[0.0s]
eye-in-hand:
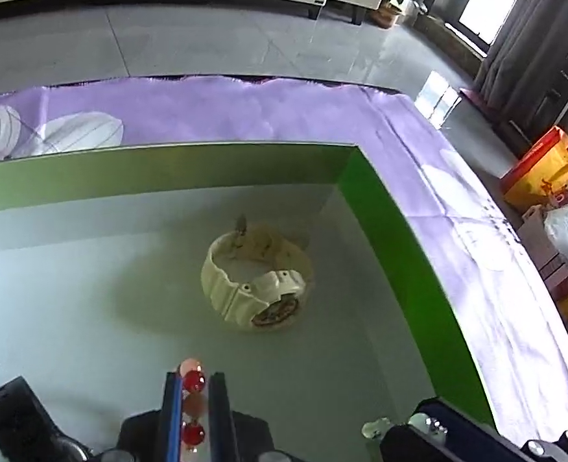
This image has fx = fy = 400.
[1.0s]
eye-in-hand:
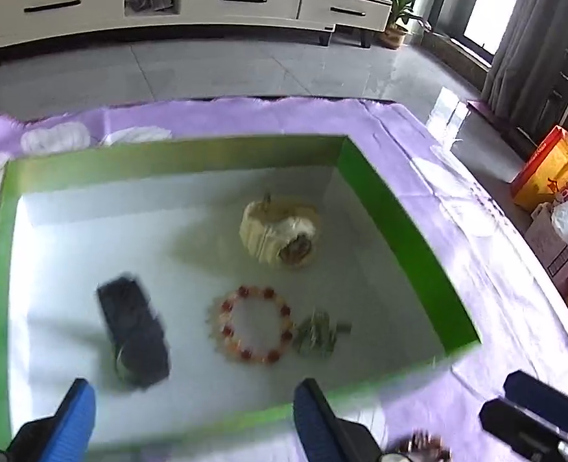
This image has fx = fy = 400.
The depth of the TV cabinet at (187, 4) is 1.543 m.
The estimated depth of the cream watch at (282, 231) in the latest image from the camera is 0.291 m.
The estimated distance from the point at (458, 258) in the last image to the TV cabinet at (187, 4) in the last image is 1.654 m.
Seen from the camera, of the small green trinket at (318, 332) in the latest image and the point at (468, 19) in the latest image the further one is the point at (468, 19) in the latest image.
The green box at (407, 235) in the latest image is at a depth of 0.288 m.
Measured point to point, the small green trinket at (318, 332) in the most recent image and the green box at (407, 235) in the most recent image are 0.097 m apart.
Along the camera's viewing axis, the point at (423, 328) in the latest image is 0.275 m out.
